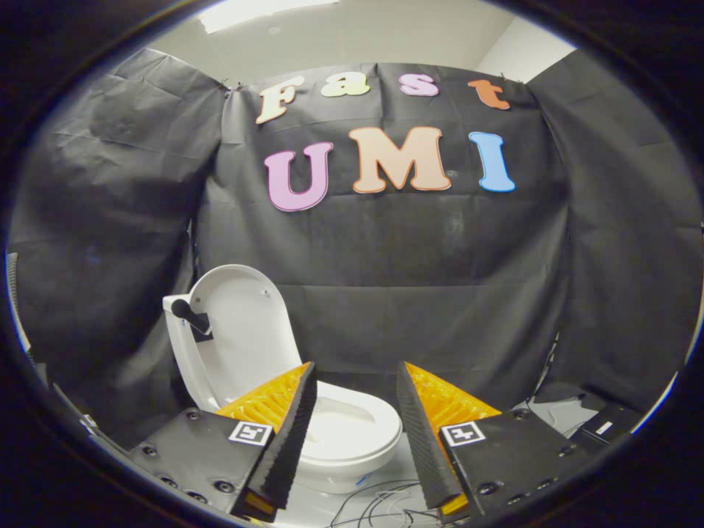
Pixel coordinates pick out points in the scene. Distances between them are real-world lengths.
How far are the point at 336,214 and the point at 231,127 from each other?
76.7cm

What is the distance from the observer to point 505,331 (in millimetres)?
719

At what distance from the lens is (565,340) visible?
647 millimetres

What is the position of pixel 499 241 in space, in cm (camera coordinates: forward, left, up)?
(71.7, -50.4, 9.4)

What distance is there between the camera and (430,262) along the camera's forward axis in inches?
29.89

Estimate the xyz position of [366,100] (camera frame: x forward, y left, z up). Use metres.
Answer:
(0.750, -0.044, 0.759)

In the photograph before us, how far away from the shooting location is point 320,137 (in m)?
0.79

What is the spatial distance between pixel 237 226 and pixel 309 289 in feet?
1.36

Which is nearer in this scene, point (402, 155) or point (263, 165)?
point (402, 155)

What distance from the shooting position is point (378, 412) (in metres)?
0.42

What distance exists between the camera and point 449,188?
2.388 ft

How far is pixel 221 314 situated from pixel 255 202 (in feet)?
1.79

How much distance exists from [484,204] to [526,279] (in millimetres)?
347

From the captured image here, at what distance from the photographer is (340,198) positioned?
2.619 feet

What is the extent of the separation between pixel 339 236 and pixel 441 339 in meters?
0.55

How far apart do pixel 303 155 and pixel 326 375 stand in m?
0.97

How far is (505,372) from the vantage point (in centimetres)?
71.8

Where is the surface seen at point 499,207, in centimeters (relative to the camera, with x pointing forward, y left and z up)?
(70.7, -50.8, 23.2)

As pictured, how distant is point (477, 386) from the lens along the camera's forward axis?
28.97 inches

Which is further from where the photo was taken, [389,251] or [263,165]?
[263,165]
